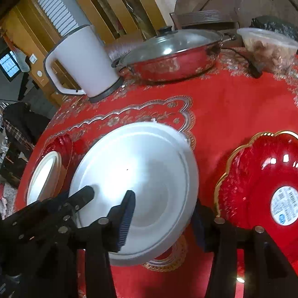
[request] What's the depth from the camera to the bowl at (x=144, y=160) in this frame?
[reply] 0.166 m
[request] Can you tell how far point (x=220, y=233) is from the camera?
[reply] 0.061 m
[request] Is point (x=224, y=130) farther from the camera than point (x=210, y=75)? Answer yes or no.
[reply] no
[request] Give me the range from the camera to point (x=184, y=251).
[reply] 0.110 m
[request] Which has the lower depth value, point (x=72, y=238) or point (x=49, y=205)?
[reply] point (x=72, y=238)
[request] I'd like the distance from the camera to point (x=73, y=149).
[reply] 0.230 m
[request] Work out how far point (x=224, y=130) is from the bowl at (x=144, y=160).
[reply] 0.113 m
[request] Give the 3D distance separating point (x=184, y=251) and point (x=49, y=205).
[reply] 0.157 m
